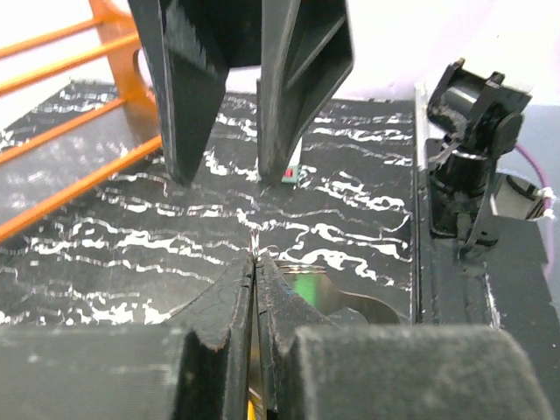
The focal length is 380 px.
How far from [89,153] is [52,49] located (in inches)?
6.05

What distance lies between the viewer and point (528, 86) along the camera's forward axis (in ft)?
1.25

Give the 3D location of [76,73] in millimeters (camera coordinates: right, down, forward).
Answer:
(-443, -296, 799)

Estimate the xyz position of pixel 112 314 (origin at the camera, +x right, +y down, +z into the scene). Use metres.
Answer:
(-0.166, 0.104, 0.365)

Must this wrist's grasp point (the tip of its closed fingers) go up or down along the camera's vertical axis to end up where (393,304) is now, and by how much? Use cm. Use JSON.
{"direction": "down", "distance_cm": 7.2}

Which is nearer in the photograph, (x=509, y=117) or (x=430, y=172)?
(x=509, y=117)

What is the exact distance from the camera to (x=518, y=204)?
46.9 cm

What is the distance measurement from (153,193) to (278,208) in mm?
173

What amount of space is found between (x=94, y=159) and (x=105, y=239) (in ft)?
0.59

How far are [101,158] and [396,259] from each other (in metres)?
0.45

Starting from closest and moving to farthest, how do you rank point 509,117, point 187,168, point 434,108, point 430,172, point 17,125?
point 187,168 → point 509,117 → point 434,108 → point 430,172 → point 17,125

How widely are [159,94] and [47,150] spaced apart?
0.54 meters

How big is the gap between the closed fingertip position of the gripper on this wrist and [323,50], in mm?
100

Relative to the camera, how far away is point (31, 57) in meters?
0.50

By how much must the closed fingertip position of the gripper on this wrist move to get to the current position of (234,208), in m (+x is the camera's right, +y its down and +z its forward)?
(-0.048, -0.021, 0.329)

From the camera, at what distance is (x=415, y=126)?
0.61 meters

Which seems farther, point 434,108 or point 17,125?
point 17,125

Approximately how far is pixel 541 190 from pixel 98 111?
680mm

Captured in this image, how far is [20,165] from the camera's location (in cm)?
55.5

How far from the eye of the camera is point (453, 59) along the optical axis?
0.66 m

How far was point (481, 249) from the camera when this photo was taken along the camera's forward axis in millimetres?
416

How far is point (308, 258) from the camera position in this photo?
415 mm

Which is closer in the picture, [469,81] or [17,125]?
[469,81]

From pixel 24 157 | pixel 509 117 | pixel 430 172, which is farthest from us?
pixel 24 157

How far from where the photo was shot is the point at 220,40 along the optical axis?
18.5 cm

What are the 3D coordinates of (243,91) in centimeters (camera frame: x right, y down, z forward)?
(-7.0, -22.8, 72.9)

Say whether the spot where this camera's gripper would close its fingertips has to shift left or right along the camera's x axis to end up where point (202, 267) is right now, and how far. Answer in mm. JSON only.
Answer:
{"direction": "left", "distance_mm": 74}
